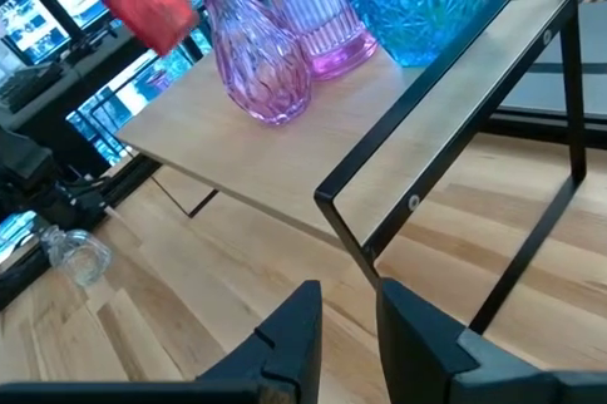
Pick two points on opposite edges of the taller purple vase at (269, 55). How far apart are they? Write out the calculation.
True size ~ 5.4 cm
Opposite edges: (218, 68), (299, 48)
Size in pixels = sqrt((299 - 218)**2 + (68 - 48)**2) = 83 px
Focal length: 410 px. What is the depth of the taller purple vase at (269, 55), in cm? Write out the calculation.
Depth = focal length * true size / size in pixels = 410 * 5.4 / 83 = 26.7 cm
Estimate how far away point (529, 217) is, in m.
0.318
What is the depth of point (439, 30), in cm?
21.9
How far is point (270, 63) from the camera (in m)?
0.252
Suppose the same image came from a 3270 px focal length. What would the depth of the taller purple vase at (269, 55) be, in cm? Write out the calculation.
Depth = focal length * true size / size in pixels = 3270 * 5.4 / 83 = 212.7 cm
